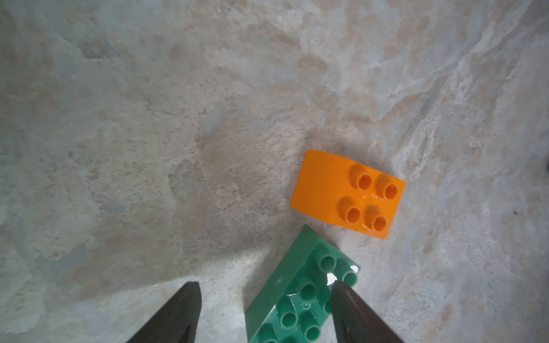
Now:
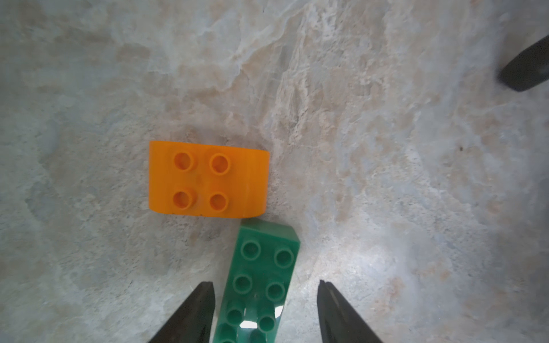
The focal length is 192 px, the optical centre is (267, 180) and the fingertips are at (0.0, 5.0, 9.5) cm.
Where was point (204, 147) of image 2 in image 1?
[376, 172]
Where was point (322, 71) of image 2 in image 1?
[448, 127]
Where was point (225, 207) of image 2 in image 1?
[384, 229]
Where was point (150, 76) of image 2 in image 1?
[321, 89]
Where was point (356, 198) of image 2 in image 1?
[441, 236]
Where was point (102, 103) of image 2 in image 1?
[273, 100]
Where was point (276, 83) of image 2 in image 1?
[414, 127]
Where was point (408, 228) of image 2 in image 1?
[468, 266]
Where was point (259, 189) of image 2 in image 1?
[393, 216]
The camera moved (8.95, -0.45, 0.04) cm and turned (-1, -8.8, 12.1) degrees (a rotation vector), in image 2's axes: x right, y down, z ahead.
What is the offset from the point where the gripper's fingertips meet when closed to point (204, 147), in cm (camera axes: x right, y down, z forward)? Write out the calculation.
In image 1: (376, 172)
Lens distortion: small
Without the rotation = (376, 172) rotated by (1, 8.8, -12.1) degrees = (414, 139)
Parallax in x = 414 - 204 = 210 px
Pixels from centre = 414 - 267 = 147 px
Depth = (focal length * move right - pixels from centre * move ahead) / parallax = (192 * 8.95 - 147 * 0.04) / 210 = (1718.4 - 5.88) / 210 = 1712.52 / 210 = 8.2 cm
Right of the camera = (x - centre x) * depth / focal length = (204 - 267) * 8.2 / 192 = -2.7 cm
Down from the camera = (y - centre y) * depth / focal length = (147 - 180) * 8.2 / 192 = -1.4 cm
Offset = (right, down, depth) - fingertips = (-2.7, -1.4, 8.2) - (0.0, 5.0, 9.5) = (-2.7, -6.4, -1.3) cm
Between the fingers? no
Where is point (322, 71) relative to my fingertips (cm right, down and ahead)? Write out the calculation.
In image 1: (448, 127)
Lens distortion: small
Without the rotation = (448, 127) rotated by (1, 8.8, -12.1) degrees = (495, 66)
Parallax in x = 495 - 322 = 173 px
Pixels from centre = 495 - 267 = 228 px
Depth = (focal length * move right - pixels from centre * move ahead) / parallax = (192 * 8.95 - 228 * 0.04) / 173 = (1718.4 - 9.12) / 173 = 1709.28 / 173 = 9.9 cm
Right of the camera ≈ 2.9 cm
Down from the camera ≈ -5.3 cm
Offset = (right, down, depth) - fingertips = (2.9, -5.3, 9.9) - (0.0, 5.0, 9.5) = (2.9, -10.3, 0.4) cm
Between the fingers? no
